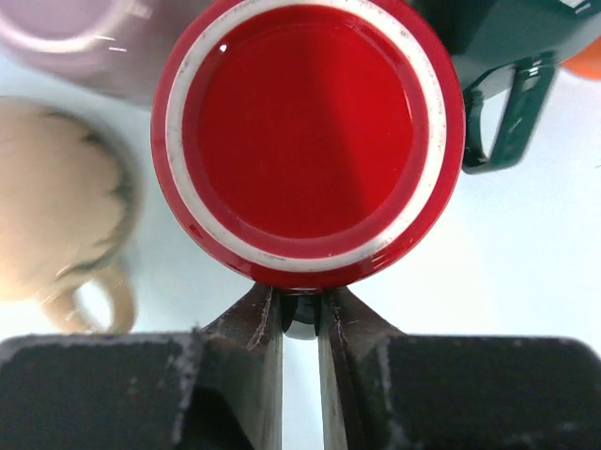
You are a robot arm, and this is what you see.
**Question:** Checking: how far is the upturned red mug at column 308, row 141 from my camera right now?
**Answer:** 9.9 cm

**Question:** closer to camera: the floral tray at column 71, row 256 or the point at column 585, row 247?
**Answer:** no floral tray in this image

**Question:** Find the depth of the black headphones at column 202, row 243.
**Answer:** black headphones not visible

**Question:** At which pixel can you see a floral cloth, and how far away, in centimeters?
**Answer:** floral cloth not visible

